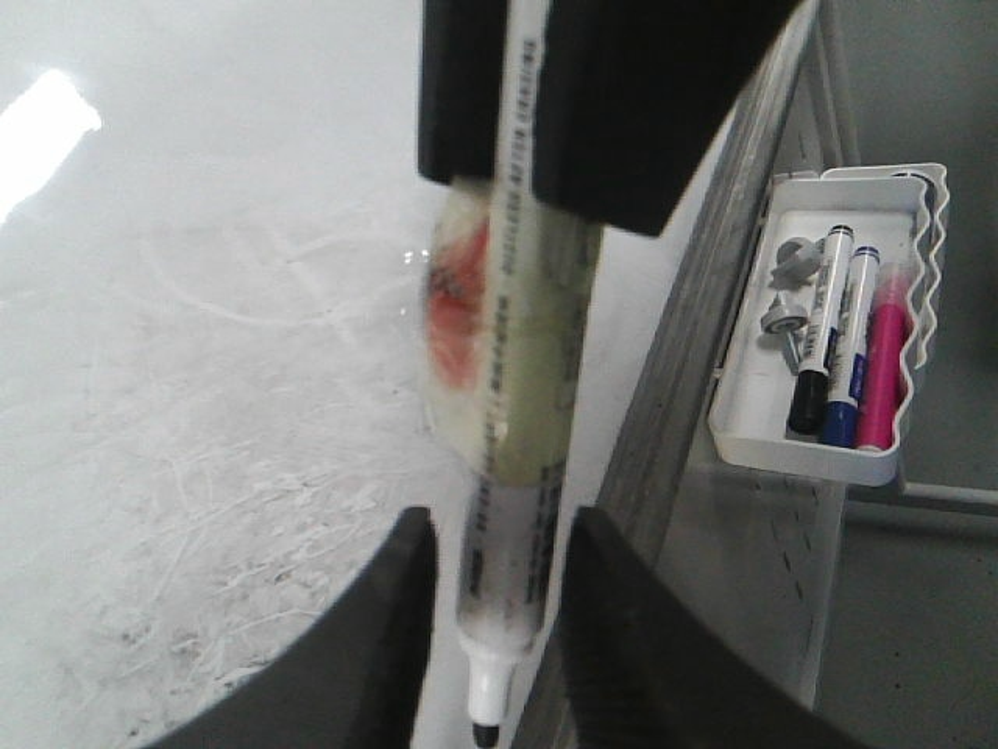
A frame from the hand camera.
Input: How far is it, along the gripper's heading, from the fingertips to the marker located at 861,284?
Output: 0.328 m
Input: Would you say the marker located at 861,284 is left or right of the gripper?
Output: right
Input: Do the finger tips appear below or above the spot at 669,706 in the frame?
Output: above
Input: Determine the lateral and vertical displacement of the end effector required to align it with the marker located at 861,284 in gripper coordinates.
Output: right: 0.212 m, down: 0.052 m
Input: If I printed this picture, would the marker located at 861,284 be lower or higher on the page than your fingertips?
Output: higher
